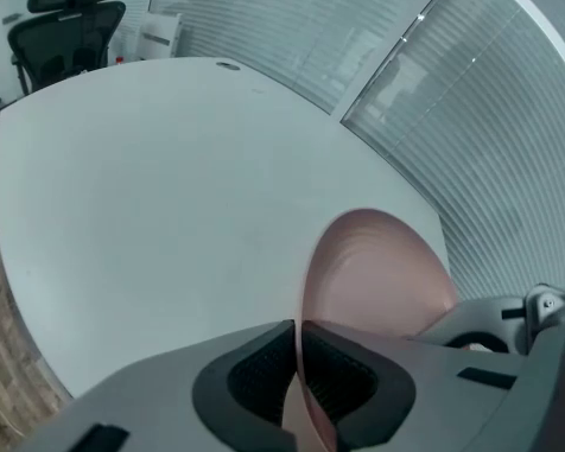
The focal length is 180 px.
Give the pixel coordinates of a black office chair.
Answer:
[68, 21]

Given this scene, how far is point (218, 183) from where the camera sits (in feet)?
0.548

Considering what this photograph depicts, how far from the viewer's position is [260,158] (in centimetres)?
21.1

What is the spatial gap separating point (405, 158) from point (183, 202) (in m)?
0.499

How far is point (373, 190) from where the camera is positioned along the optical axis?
0.937 feet

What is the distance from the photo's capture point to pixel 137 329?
8.2 cm

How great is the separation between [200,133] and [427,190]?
0.537m

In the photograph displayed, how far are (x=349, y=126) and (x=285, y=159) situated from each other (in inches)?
12.14

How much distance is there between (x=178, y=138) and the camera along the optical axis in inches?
7.00

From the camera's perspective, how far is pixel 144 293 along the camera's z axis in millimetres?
95

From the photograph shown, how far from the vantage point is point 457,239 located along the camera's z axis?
414mm

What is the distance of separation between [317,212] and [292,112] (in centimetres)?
25.1

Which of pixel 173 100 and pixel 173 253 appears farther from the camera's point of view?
pixel 173 100

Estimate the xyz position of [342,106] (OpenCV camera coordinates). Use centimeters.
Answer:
(14.6, -30.5, 39.4)

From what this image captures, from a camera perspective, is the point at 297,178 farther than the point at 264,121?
No

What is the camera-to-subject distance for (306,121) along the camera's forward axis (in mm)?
328

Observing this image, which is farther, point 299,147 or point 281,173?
point 299,147

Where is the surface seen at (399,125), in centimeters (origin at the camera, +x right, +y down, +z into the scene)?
(28.0, -25.2, 35.8)
